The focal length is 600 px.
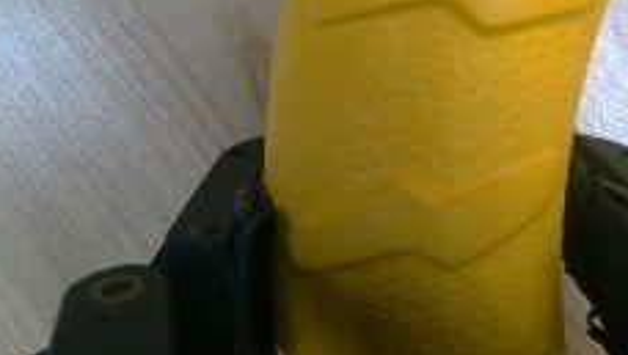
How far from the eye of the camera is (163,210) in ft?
0.374

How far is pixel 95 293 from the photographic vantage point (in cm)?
6.8

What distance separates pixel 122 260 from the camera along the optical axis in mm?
117

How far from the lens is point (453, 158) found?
59 mm

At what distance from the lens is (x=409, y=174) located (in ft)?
0.199

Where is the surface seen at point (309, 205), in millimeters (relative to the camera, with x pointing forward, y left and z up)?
(67, 0, -3)

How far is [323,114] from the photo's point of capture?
64 mm

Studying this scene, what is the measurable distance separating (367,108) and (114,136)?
66 millimetres

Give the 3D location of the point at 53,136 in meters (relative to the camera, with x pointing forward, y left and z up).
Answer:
(0.113, 0.047, 0.008)

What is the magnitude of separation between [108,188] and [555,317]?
81mm

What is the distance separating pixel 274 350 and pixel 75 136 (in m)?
0.059

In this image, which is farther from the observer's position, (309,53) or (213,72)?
(213,72)

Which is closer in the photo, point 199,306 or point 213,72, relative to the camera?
point 199,306

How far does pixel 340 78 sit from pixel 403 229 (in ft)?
0.056

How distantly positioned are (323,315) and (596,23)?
4.4 centimetres

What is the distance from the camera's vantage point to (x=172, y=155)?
0.111m

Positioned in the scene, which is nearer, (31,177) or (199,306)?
(199,306)

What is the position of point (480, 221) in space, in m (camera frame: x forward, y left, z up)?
(0.060, -0.017, -0.005)

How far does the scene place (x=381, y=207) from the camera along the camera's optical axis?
0.062 metres

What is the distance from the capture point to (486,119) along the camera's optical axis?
58mm
